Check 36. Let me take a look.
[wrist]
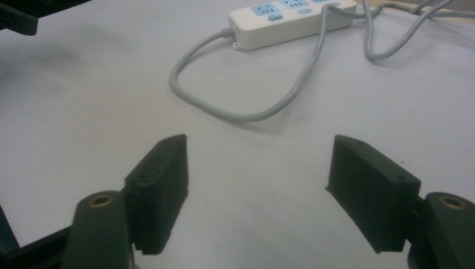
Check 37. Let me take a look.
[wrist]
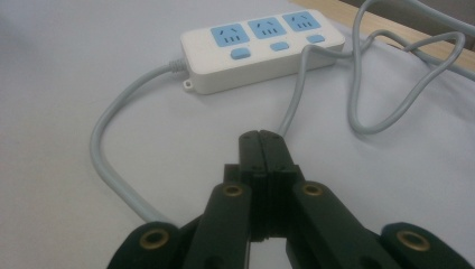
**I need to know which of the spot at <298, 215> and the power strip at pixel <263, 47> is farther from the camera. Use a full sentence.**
Comparing the spot at <298, 215> with the power strip at pixel <263, 47>, the object at greater depth is the power strip at pixel <263, 47>.

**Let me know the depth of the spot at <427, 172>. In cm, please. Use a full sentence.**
The range from the camera to the spot at <427, 172> is 20.3 centimeters.

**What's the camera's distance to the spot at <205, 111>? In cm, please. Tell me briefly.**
The scene depth at the spot at <205, 111> is 23.4 centimeters.

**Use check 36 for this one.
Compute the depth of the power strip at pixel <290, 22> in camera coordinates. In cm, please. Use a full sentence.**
The z-distance from the camera to the power strip at pixel <290, 22> is 30.8 centimeters.

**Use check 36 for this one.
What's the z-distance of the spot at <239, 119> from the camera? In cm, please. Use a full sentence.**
The spot at <239, 119> appears at a camera distance of 23.0 centimeters.

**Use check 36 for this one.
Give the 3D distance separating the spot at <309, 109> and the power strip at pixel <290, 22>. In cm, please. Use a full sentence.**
The vector from the spot at <309, 109> to the power strip at pixel <290, 22> has a length of 13.8 centimeters.

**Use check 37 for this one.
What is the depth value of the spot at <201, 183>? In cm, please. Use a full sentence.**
The spot at <201, 183> lies at roughly 19.4 centimeters from the camera.

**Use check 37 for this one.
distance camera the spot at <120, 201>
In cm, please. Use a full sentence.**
By my estimate, the spot at <120, 201> is 18.6 centimeters from the camera.

